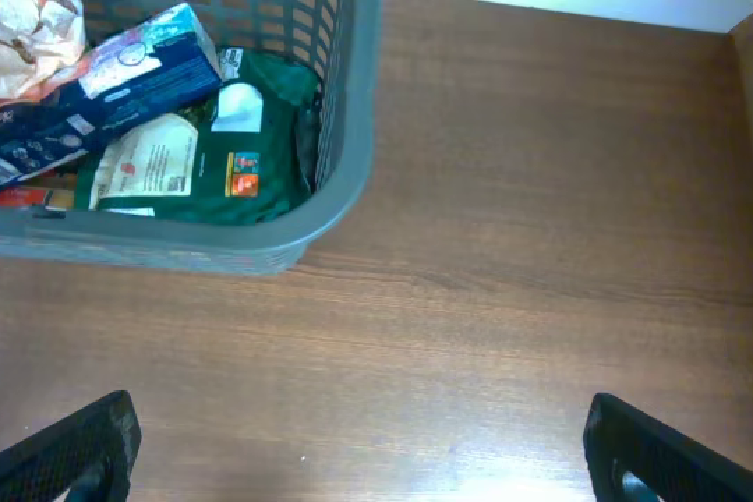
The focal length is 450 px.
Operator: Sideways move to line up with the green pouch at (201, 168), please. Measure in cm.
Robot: 14.7 to the left
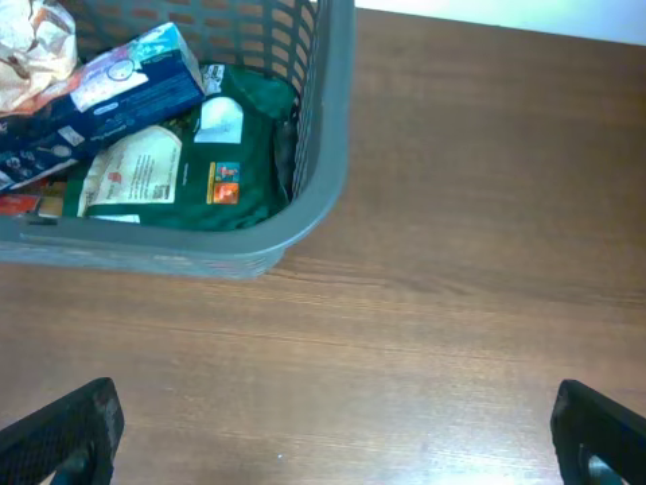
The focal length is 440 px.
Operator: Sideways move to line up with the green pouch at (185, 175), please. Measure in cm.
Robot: 14.8 to the left
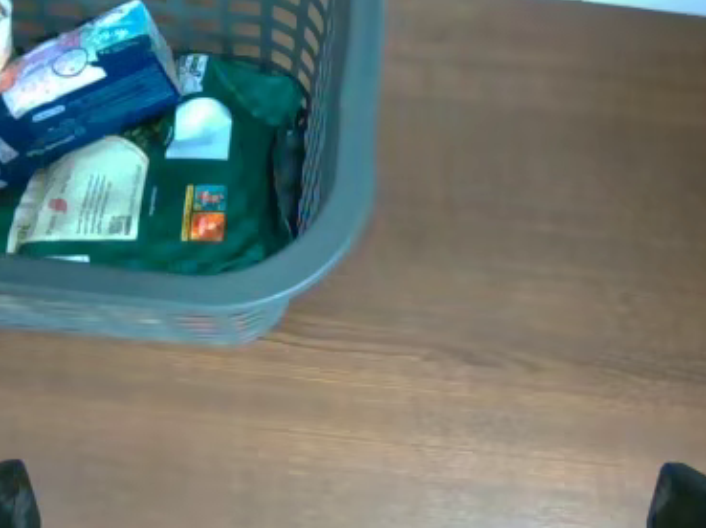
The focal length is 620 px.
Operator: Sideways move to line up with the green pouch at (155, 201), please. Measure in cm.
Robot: 13.4 to the left
